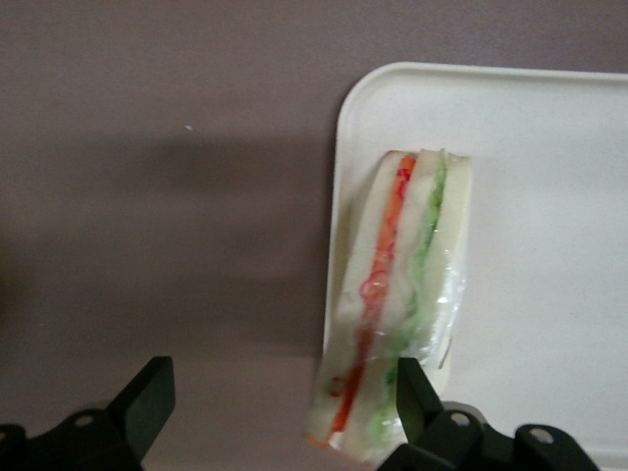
Question: Find the left/right offset of the sandwich at 397,295 relative to the tips of the gripper. Tell me briefly.
Answer: 5 centimeters right, roughly.

Question: Quick one: lateral offset from the jaws to the cream tray at 549,246? Tell me briefly.
Answer: About 16 centimeters right, I think.

Question: vertical distance from gripper axis to the sandwich at 397,295 (end-effector frame)? Answer in a sentence.
Answer: The sandwich at 397,295 is 3 centimeters up.

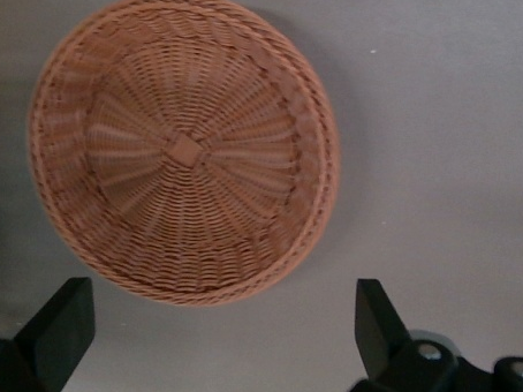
Question: Find the left/right offset of the bare basket at 182,148 relative to the tips of the gripper. Tell me briefly.
Answer: 6 centimeters left, roughly.

